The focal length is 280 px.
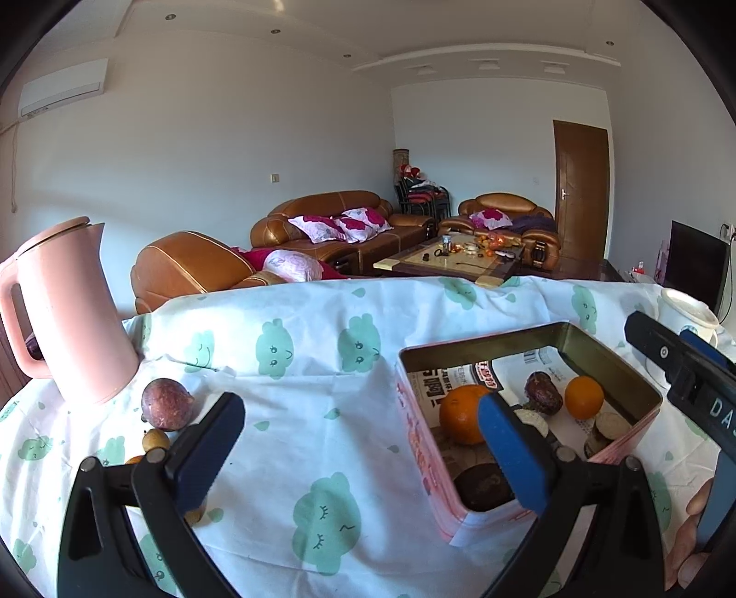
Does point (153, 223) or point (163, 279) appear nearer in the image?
point (163, 279)

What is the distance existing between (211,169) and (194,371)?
2.429 metres

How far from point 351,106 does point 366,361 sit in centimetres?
407.4

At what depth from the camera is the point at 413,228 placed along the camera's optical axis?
10.419ft

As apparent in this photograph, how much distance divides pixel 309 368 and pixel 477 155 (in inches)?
176.18

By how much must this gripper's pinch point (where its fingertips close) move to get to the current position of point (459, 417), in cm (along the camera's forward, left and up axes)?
(4.3, -6.8, -3.5)

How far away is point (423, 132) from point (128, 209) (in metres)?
4.213

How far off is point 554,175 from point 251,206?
4055 millimetres

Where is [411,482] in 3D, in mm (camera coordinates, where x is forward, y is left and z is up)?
(159, -34, -110)

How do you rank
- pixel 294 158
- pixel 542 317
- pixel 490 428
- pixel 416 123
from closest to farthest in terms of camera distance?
1. pixel 490 428
2. pixel 542 317
3. pixel 294 158
4. pixel 416 123

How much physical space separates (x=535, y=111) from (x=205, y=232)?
457.6cm

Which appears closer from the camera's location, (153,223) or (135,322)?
(135,322)

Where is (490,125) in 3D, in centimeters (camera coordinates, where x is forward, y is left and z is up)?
(319.0, -197.3, 285.1)

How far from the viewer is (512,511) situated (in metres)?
0.096

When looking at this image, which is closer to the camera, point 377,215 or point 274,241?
point 274,241

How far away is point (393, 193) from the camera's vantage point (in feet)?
13.932

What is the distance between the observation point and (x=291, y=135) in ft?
8.382

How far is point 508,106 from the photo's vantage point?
2.887 m

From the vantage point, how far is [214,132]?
1.862m

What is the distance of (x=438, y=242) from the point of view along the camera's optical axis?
2115 millimetres

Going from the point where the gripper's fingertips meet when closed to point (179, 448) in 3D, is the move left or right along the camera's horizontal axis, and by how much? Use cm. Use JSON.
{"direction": "left", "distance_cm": 5.3}

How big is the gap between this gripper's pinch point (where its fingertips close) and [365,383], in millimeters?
117

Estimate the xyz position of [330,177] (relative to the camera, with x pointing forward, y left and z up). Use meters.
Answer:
(3.167, 0.353, 1.685)

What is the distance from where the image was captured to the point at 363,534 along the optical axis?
0.126 meters

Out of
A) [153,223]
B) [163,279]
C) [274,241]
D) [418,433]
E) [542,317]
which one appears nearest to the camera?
[418,433]

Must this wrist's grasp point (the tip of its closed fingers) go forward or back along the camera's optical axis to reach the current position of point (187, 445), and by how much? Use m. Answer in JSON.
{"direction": "back", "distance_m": 0.065}

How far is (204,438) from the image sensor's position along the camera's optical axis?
7.1 cm
